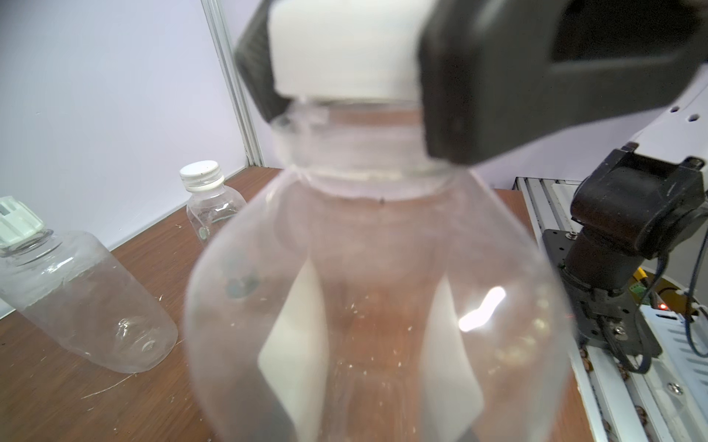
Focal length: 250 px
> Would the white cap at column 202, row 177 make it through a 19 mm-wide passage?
no
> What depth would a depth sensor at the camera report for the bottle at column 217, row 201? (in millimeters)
272
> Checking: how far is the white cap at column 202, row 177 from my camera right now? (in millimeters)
256
